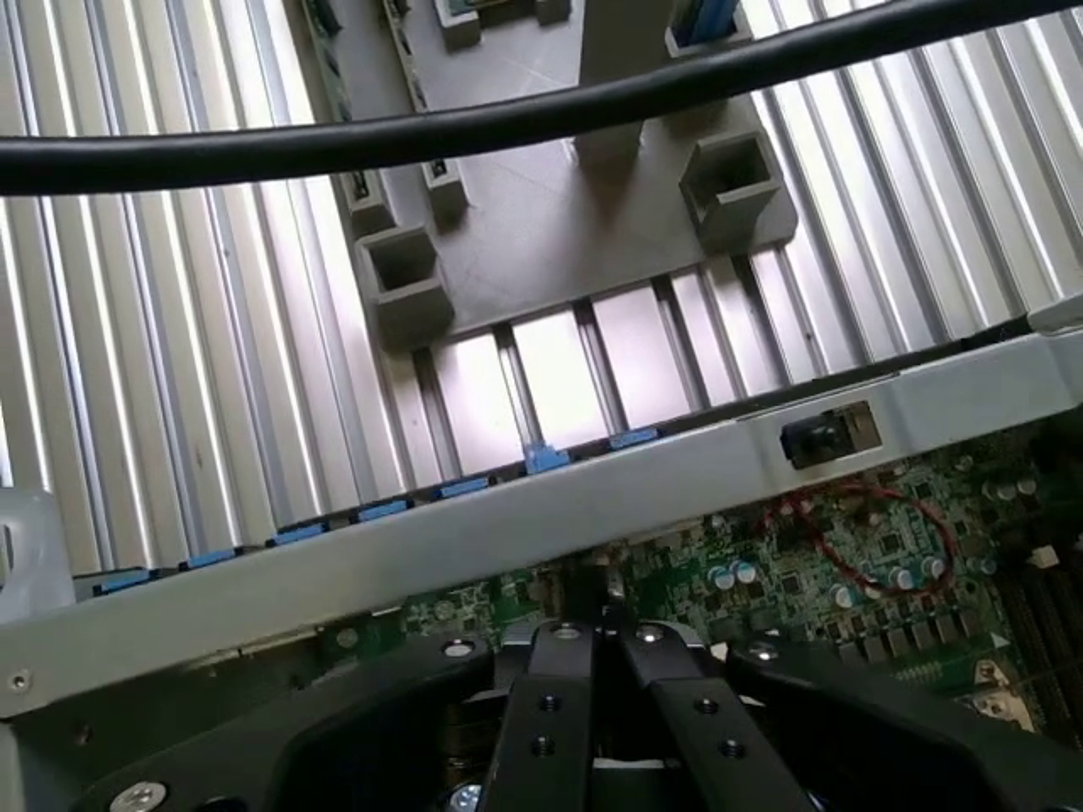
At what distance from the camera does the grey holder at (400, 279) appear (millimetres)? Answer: 296 mm.
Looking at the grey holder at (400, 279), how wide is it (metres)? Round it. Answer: Around 0.03 m, I'd say.
